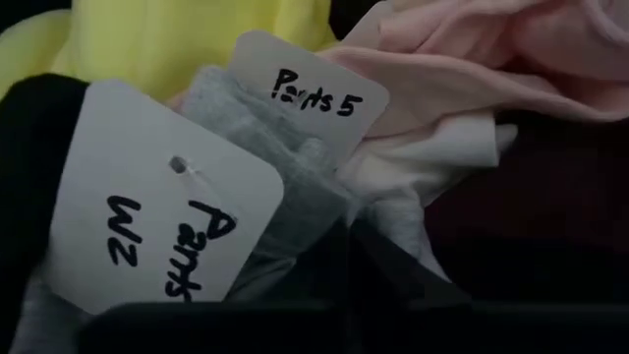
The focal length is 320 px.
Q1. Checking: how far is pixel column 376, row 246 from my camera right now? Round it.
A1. Around 8 centimeters

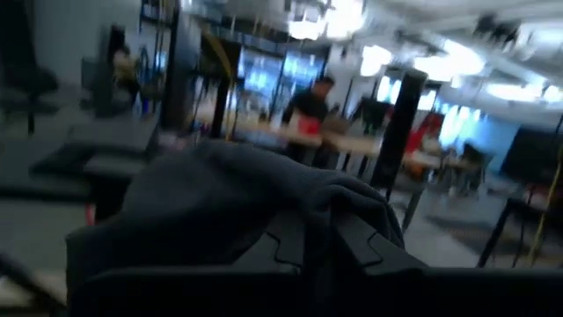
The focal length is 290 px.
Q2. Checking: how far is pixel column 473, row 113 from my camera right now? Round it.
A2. Around 432 centimeters

